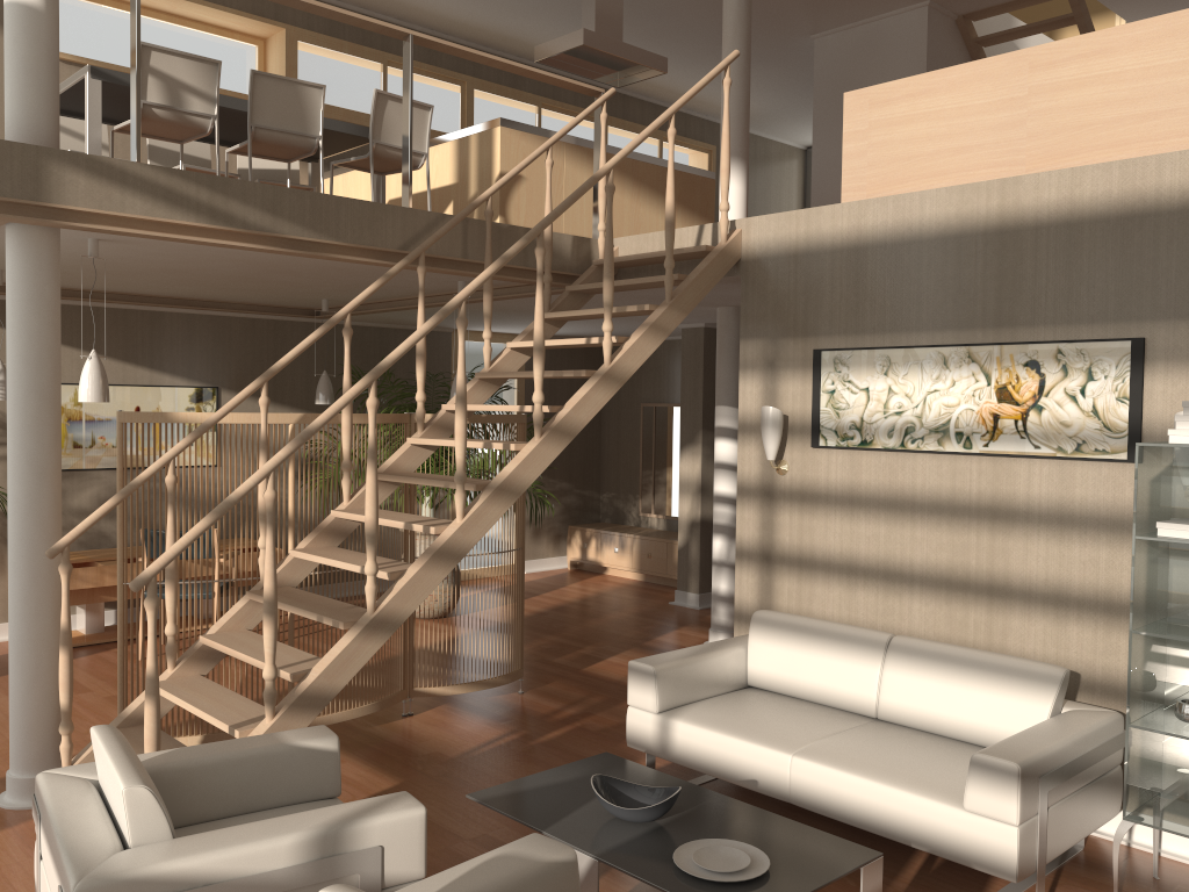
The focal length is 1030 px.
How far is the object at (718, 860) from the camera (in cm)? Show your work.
Edges: (692, 857), (750, 859)
Real size ≈ 17.8 cm
Size in pixels = sqrt((750 - 692)^2 + (859 - 857)^2) = 58 px
Distance from the camera = focal length * real size / size in pixels = 1030 * 17.8 / 58 = 316.1 cm
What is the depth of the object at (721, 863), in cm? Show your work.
Edges: (673, 860), (770, 860)
Real size ≈ 29.6 cm
Size in pixels = 770 - 673 = 97 px
Distance from the camera = focal length * real size / size in pixels = 1030 * 29.6 / 97 = 314.3 cm
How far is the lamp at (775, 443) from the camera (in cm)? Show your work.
Edges: (776, 407), (777, 473)
Real size ≈ 33.5 cm
Size in pixels = sqrt((777 - 776)^2 + (473 - 407)^2) = 66 px
Distance from the camera = focal length * real size / size in pixels = 1030 * 33.5 / 66 = 522.8 cm
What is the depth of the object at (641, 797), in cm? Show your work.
Edges: (590, 782), (678, 796)
Real size ≈ 30.0 cm
Size in pixels = sqrt((678 - 590)^2 + (796 - 782)^2) = 89 px
Distance from the camera = focal length * real size / size in pixels = 1030 * 30.0 / 89 = 347.2 cm
